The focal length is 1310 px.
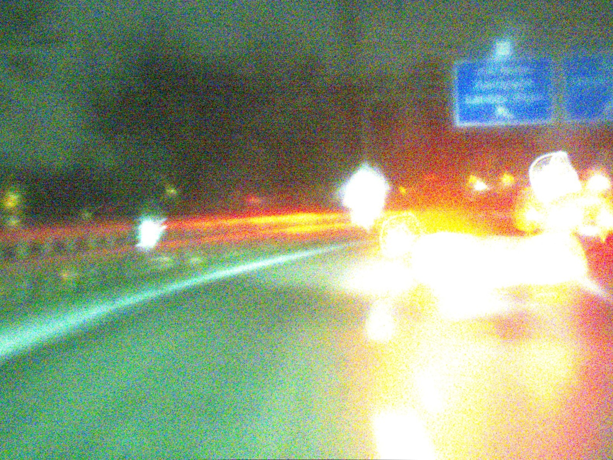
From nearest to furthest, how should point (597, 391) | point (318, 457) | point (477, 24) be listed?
1. point (318, 457)
2. point (597, 391)
3. point (477, 24)

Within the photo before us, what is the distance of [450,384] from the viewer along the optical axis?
11261mm

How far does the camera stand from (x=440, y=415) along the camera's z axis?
31.3 ft

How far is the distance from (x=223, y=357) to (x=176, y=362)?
2.03 feet

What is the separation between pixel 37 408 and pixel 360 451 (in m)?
2.76

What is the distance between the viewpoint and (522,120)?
6046 centimetres

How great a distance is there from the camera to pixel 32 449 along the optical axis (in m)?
8.09

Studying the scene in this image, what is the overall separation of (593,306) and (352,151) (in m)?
47.6

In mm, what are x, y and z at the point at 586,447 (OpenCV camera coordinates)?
(1801, 1385, 8464)

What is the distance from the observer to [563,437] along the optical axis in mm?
8900

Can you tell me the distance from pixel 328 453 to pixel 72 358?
513 cm

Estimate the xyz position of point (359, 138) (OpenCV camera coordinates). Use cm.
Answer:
(251, -426, 6186)

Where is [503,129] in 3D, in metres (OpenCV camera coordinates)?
(9.10, -4.61, 60.68)

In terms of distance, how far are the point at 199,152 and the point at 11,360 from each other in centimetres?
3696

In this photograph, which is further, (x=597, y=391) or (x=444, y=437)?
(x=597, y=391)

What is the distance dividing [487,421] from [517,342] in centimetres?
557

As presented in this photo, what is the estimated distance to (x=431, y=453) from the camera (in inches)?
330

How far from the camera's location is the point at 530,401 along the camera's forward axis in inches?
419

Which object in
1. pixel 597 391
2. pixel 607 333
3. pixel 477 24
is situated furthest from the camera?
pixel 477 24

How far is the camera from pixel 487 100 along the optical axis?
6075 cm

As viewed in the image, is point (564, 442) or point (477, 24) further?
point (477, 24)

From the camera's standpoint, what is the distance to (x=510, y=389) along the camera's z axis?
35.9 feet

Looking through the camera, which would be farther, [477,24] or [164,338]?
[477,24]
